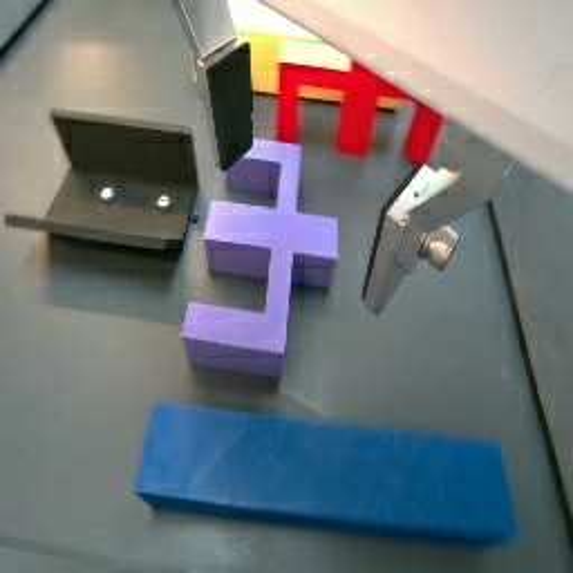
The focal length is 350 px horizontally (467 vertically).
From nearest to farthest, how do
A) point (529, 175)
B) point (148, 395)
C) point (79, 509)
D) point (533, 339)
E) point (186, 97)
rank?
point (79, 509) < point (148, 395) < point (533, 339) < point (529, 175) < point (186, 97)

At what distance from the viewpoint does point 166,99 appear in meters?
0.38

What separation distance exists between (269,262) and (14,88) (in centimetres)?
34.2

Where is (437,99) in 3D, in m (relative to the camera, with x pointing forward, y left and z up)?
(0.067, -0.030, 0.027)

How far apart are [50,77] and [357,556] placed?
1.521 ft

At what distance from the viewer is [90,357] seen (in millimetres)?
248

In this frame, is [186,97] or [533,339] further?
[186,97]

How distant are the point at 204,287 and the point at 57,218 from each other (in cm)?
13.7

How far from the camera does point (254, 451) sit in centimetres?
19.0

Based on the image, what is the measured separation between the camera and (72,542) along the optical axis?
19.9 centimetres

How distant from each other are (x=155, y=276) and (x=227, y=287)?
0.06 metres

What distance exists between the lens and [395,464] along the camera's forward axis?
0.623 feet

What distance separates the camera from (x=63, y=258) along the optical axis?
0.28 metres

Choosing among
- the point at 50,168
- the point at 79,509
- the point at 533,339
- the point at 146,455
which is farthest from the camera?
the point at 50,168

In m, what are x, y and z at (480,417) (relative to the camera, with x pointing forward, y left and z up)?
(0.242, -0.140, -0.069)

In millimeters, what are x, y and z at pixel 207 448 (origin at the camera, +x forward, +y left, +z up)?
(189, 40, -66)

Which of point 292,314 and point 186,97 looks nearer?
point 292,314

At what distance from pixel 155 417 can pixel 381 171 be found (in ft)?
0.89

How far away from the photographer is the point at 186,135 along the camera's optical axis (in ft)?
0.94

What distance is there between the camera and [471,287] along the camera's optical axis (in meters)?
0.29

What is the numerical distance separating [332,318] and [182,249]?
0.432ft

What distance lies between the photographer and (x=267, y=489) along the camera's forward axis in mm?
181
